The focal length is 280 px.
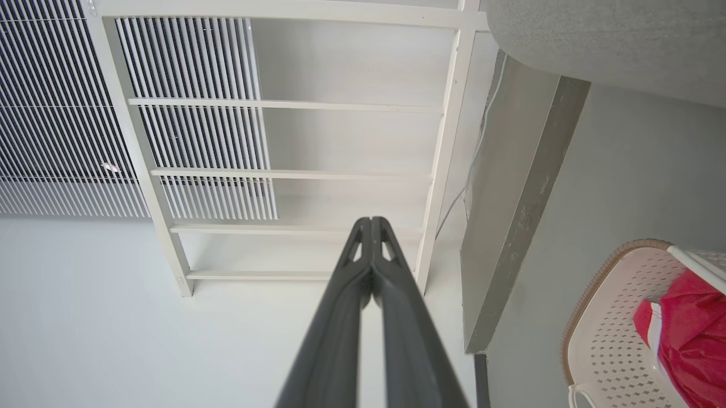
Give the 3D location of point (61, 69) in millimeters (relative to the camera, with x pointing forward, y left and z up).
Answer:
(747, 867, 387)

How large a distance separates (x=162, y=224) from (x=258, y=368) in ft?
1.809

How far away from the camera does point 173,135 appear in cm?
74.5

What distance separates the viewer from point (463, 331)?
3.240 ft

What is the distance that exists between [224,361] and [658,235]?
1132 mm

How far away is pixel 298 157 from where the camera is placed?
1011 millimetres

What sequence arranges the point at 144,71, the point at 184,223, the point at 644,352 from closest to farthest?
the point at 644,352, the point at 144,71, the point at 184,223

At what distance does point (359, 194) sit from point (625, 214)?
75.6 centimetres

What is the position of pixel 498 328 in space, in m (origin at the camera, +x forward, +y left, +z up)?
(0.891, -0.440, -0.403)

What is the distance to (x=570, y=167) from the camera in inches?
23.56

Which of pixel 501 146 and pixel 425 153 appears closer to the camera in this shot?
pixel 501 146

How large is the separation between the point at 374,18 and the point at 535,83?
0.389 metres

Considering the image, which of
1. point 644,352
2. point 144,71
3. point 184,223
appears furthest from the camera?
point 184,223

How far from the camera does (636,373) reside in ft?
1.265

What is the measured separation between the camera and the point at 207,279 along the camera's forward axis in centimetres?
96.8

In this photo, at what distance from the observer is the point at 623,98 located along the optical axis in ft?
1.553

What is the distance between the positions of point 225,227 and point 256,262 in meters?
0.196

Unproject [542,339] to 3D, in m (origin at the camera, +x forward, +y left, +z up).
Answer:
(0.681, -0.448, -0.338)

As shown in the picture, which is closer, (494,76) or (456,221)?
(494,76)

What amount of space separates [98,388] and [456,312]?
1.221m

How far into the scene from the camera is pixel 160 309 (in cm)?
93.5

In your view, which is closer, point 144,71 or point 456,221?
point 144,71

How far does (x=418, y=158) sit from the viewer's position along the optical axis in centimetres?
102.1
